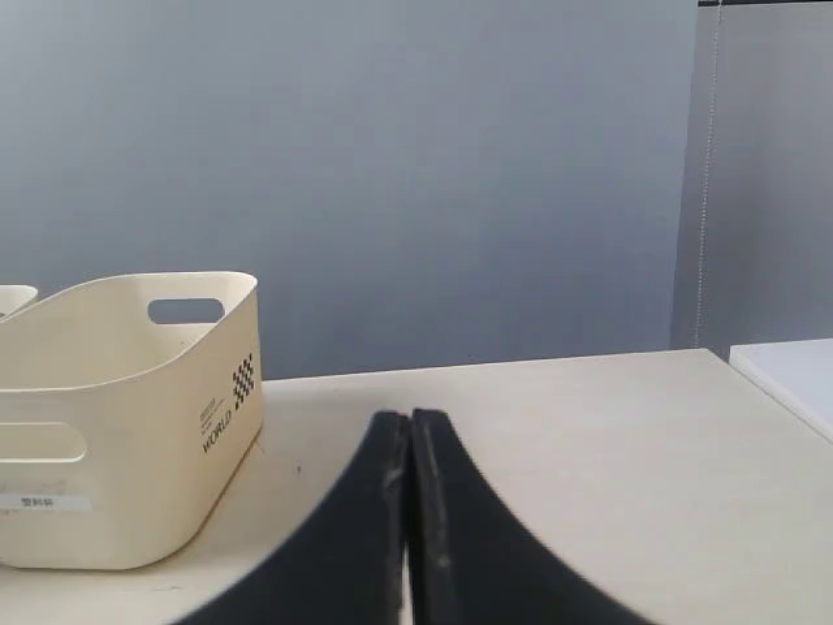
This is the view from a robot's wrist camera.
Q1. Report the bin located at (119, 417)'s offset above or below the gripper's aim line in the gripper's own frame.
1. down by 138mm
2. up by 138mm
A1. 1. down by 138mm

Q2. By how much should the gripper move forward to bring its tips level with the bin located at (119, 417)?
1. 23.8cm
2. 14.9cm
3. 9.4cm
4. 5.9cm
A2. 1. 23.8cm

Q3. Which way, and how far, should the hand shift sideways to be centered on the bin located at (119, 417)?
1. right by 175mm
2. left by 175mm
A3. 2. left by 175mm

